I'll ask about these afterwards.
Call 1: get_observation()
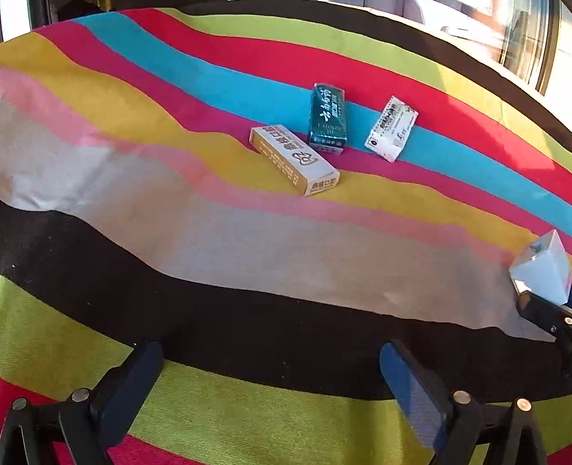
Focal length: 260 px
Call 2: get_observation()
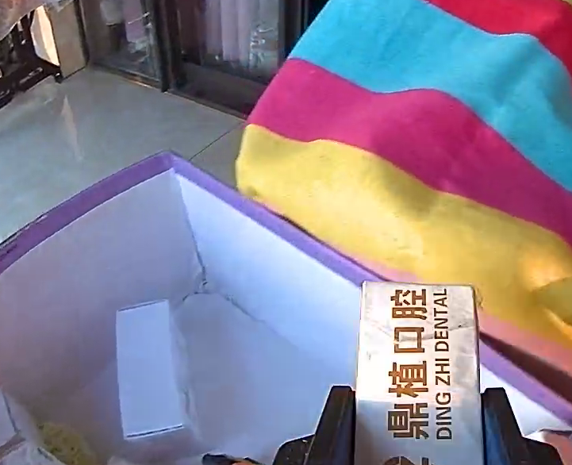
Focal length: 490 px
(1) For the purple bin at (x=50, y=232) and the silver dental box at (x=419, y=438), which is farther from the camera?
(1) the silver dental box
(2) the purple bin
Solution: 2
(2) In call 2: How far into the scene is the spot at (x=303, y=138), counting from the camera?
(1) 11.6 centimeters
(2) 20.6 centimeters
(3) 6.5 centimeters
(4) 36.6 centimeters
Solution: 2
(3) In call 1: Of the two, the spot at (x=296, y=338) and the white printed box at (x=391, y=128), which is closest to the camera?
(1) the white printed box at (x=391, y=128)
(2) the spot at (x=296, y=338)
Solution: 2
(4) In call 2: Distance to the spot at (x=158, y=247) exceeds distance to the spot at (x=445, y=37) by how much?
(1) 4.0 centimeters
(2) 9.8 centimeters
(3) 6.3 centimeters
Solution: 3
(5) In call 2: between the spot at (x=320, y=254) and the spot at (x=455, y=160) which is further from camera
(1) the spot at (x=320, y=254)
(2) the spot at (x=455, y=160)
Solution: 1
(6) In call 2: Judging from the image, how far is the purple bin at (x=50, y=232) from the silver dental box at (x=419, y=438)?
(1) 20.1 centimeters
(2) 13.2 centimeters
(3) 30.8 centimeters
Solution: 1
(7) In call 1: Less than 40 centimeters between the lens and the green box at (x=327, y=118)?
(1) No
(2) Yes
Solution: 2
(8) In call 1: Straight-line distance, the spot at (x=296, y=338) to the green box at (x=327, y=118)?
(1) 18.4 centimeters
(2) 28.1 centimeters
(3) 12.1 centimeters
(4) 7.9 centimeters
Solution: 1
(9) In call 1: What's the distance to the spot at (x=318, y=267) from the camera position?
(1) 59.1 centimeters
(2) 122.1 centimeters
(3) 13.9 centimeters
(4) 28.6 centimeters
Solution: 3
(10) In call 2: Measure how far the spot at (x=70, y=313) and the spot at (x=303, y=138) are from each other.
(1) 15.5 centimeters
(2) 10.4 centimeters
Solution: 1
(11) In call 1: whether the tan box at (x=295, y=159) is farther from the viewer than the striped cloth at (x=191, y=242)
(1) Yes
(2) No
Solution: 1
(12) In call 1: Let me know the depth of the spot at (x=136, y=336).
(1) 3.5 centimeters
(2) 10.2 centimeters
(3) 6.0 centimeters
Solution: 2
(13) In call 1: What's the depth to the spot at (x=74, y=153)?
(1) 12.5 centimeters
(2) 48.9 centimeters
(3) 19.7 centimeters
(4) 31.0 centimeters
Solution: 1
